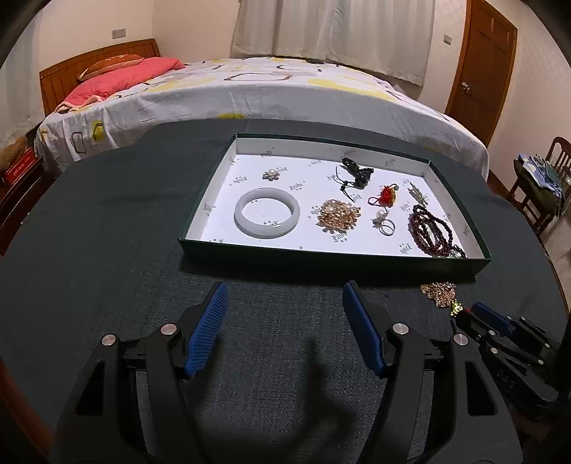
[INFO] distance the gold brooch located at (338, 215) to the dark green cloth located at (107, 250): 10.4 inches
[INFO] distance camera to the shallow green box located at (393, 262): 6.7 inches
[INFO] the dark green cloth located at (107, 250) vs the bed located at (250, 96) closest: the dark green cloth
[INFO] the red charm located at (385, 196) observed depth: 10.2 inches
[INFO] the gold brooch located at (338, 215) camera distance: 9.2 inches
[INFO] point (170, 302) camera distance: 6.3 inches
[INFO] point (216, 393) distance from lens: 4.6 inches
